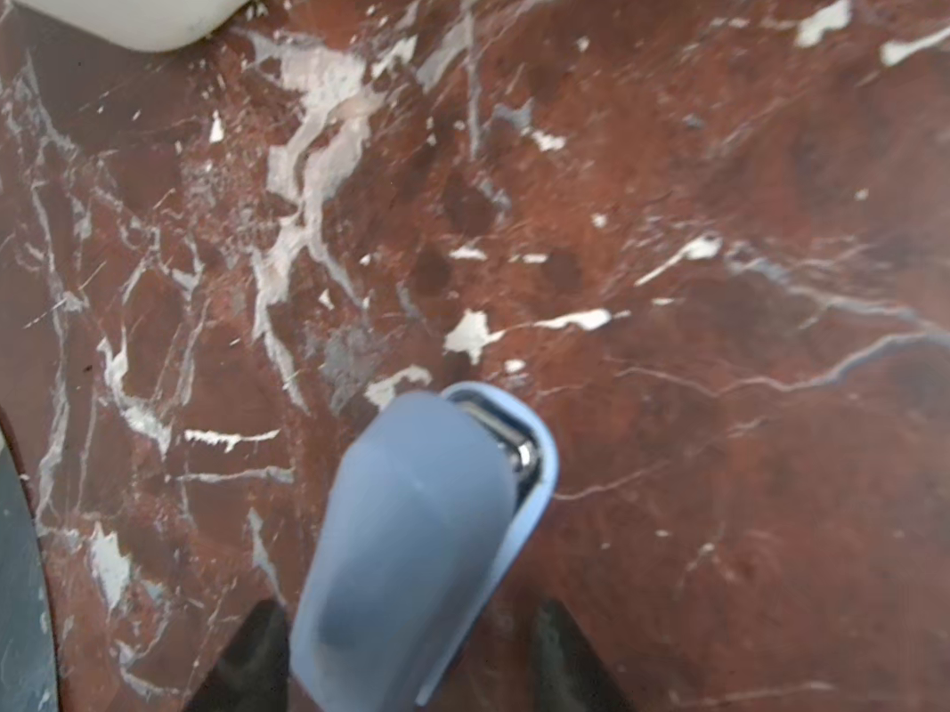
Gripper aimed at the small blue stapler at pixel (413,546), within 4 centimeters? (Y/N)
Y

